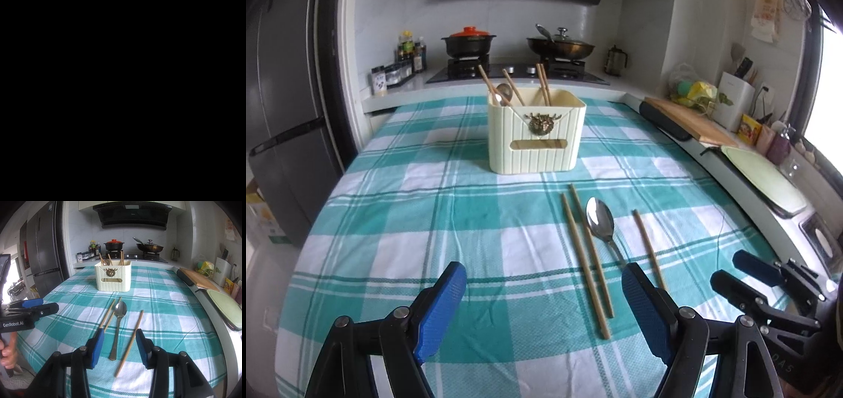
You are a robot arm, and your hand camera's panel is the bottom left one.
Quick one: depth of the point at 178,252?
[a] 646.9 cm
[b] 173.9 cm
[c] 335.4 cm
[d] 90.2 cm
d

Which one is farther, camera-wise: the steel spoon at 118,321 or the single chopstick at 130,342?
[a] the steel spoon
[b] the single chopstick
a

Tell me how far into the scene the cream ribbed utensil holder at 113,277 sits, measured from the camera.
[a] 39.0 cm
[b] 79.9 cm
a

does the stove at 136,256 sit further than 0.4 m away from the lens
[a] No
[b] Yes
b

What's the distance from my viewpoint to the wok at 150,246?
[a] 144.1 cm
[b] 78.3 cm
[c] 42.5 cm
b

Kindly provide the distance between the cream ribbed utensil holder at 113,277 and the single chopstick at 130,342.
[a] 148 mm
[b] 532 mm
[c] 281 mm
c

